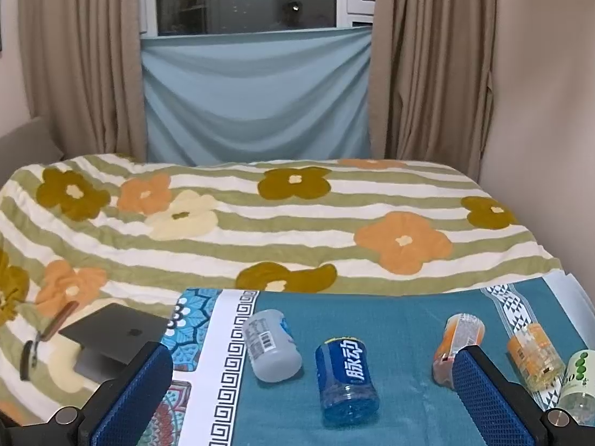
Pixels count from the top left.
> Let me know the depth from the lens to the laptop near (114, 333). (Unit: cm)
about 59 cm
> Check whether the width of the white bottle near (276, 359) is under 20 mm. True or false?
false
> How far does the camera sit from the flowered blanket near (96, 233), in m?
about 0.93 m
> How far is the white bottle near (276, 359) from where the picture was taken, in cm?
about 36 cm
